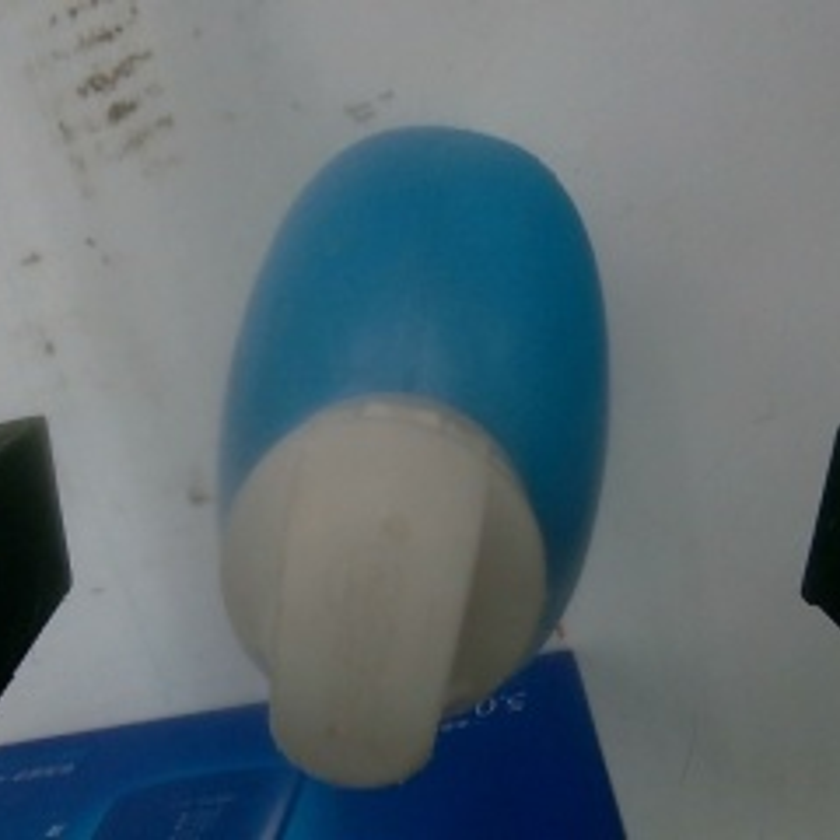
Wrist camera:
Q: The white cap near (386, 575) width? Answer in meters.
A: Approx. 0.031 meters
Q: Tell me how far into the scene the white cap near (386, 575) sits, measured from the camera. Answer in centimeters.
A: Approx. 6.7 centimeters
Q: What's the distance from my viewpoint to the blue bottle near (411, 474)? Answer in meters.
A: Approx. 0.070 meters
